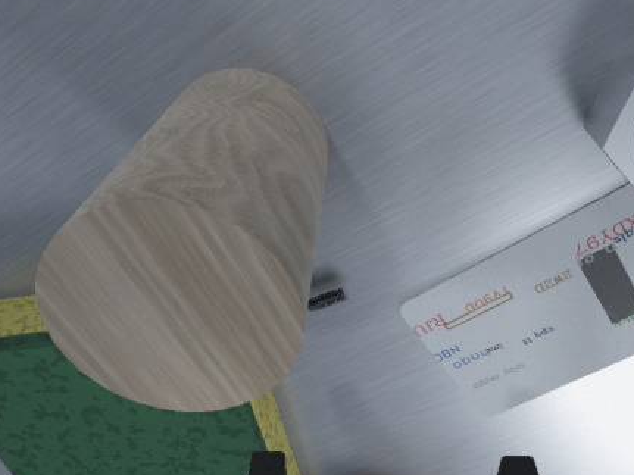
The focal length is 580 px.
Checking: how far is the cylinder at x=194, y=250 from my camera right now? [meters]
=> 0.078
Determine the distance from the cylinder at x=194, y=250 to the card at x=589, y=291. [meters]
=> 0.117
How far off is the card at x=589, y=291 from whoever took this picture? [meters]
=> 0.152
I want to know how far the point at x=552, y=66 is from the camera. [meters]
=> 0.125
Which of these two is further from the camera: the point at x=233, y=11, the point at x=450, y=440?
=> point at x=450, y=440
